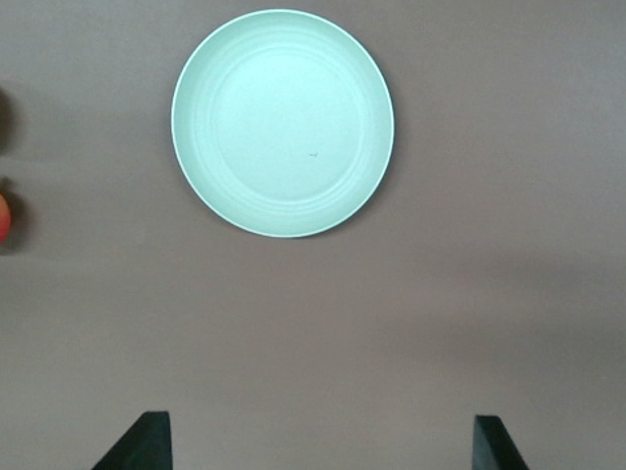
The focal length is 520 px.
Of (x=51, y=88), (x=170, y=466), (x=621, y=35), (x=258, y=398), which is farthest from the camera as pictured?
(x=258, y=398)

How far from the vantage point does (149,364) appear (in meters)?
0.630

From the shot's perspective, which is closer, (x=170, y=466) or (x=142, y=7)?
(x=170, y=466)

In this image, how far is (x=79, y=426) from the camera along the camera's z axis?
658 mm

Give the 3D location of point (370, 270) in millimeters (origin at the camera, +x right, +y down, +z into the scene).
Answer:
(65, 40, 578)

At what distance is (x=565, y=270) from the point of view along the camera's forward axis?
21.83 inches

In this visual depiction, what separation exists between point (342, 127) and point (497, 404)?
0.373 meters

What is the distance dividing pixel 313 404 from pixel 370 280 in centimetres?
17.0

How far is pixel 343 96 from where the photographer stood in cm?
53.6

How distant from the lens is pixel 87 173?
1.930ft

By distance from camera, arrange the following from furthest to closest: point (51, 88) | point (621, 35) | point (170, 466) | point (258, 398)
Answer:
point (258, 398)
point (51, 88)
point (621, 35)
point (170, 466)

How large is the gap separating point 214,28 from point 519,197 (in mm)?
368

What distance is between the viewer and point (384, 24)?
0.522 metres

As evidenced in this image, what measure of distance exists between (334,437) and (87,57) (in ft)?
1.676

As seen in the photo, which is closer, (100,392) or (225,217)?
(225,217)

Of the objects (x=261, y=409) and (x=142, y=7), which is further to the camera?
(x=261, y=409)

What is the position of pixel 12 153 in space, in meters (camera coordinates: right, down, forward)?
(-0.327, -0.089, 0.592)

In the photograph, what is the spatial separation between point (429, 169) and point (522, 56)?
0.149 meters

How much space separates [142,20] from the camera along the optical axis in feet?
1.794

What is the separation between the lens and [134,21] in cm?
54.8

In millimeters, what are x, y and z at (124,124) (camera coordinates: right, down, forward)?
(-201, -118, 572)

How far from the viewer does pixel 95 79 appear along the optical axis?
0.565 meters

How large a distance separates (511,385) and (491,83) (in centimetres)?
34.7
